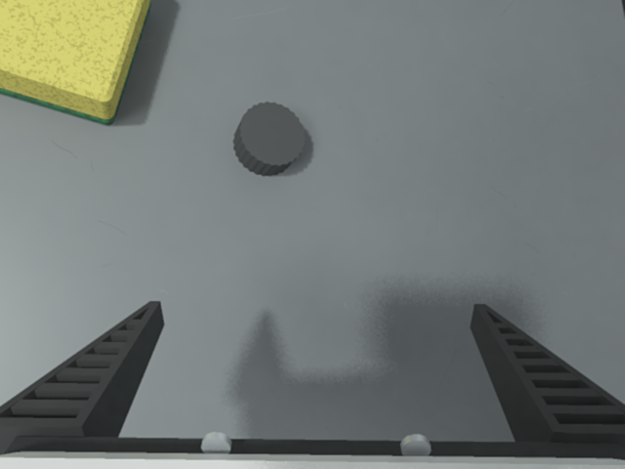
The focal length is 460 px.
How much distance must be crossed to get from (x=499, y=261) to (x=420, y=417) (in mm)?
108

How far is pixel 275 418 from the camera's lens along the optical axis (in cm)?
22.0

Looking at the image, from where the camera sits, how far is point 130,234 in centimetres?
21.3

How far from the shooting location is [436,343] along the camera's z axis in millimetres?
259

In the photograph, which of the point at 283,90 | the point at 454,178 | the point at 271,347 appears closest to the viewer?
the point at 271,347

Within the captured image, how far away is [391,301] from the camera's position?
0.834ft

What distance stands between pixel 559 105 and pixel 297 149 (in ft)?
0.714

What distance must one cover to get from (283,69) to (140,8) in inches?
3.16

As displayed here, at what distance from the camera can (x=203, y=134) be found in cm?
23.5

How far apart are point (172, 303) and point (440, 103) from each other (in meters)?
0.204

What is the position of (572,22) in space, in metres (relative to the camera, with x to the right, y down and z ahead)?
(0.202, -0.164, 0.357)

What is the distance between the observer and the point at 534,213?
0.998 ft

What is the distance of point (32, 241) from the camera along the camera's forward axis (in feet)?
0.653

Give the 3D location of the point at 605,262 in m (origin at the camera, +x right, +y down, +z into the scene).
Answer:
(0.203, 0.019, 0.318)

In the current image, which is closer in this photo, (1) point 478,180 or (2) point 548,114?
(1) point 478,180

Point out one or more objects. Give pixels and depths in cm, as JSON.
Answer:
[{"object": "cap", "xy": [269, 139], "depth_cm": 22.8}]

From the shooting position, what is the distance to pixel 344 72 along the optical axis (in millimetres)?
273

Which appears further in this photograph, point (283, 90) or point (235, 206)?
point (283, 90)
